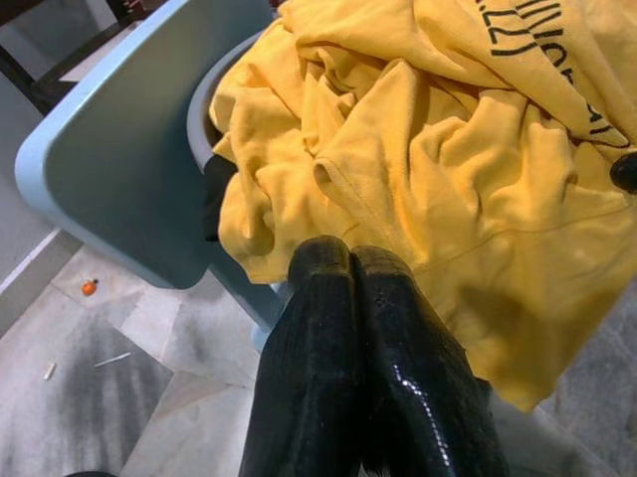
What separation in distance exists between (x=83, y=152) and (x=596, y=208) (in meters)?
0.34

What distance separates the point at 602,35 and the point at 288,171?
19.3cm

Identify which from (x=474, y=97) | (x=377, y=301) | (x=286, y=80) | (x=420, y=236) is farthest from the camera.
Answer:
(x=286, y=80)

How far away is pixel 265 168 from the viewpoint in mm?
258

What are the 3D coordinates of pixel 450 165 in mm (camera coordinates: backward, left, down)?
(-228, -72, -43)

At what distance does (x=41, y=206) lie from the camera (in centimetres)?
27.2

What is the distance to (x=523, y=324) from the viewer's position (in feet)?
0.87

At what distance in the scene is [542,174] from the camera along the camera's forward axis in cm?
22.1

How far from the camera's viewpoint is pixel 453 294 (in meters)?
0.24

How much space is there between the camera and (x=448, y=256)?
22.4cm

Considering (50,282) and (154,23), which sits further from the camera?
(50,282)

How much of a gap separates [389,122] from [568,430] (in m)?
0.72

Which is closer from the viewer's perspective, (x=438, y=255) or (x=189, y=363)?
(x=438, y=255)

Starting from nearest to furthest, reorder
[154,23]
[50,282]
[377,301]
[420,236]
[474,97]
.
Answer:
[377,301]
[420,236]
[474,97]
[154,23]
[50,282]

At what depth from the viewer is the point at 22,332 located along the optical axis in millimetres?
971

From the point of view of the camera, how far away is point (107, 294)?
1.00 metres

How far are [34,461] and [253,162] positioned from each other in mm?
888

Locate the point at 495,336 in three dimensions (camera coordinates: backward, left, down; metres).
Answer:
(-0.278, -0.119, 0.066)

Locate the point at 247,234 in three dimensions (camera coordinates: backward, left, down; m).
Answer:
(-0.260, 0.048, -0.005)

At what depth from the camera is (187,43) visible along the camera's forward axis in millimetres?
387

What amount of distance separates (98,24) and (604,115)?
3.994ft

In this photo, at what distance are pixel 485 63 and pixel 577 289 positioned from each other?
0.15 meters

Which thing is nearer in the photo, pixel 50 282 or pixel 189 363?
pixel 189 363
